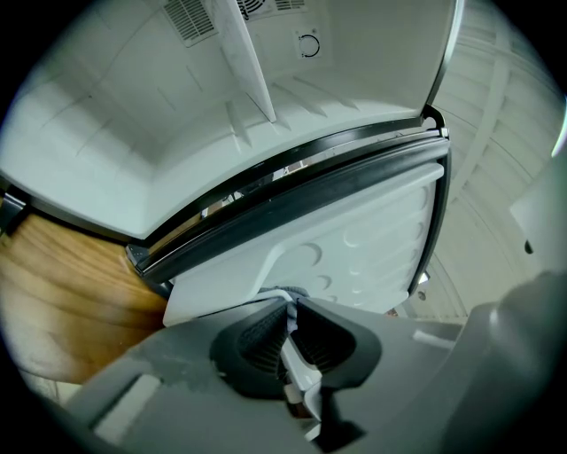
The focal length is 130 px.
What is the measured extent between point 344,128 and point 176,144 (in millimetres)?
234

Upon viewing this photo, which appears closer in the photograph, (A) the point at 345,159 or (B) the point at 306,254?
(A) the point at 345,159

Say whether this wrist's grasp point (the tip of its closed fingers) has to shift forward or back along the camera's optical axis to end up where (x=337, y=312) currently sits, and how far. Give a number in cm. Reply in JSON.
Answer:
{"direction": "back", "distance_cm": 3.5}

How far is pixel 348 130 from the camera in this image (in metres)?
0.11

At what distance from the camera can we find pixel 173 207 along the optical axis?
0.383ft

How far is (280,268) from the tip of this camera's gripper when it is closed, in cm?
4.6

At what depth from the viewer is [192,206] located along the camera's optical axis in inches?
4.83

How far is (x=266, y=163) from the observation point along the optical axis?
11.9 centimetres

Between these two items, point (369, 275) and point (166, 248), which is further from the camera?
point (369, 275)

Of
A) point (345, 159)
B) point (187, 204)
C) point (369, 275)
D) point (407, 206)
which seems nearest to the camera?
point (345, 159)

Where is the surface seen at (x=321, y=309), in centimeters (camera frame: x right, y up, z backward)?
(2.2, -5.4, -8.3)

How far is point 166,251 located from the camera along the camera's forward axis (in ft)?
0.38

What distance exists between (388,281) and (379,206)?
198 mm

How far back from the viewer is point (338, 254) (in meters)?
0.15

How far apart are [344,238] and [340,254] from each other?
2.3cm

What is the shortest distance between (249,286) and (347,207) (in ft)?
0.34

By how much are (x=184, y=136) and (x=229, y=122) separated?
0.09 meters

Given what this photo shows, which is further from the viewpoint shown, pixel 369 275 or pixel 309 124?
pixel 369 275

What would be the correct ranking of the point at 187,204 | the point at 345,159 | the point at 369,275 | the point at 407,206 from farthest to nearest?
the point at 369,275, the point at 407,206, the point at 187,204, the point at 345,159

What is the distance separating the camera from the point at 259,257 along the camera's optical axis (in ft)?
0.34

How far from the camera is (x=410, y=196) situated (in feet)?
0.44

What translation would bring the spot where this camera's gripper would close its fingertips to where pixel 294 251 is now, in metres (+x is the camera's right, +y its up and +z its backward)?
(-0.002, 0.031, -0.032)

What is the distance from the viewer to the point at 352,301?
0.718 feet

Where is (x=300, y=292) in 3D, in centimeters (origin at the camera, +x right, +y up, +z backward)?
(1.6, -8.4, -17.2)

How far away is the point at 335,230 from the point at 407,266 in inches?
8.37

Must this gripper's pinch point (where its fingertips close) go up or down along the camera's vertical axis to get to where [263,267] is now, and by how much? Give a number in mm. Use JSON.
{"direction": "up", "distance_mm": 27}

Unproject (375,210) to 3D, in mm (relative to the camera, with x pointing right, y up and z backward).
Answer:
(98, 23, -135)
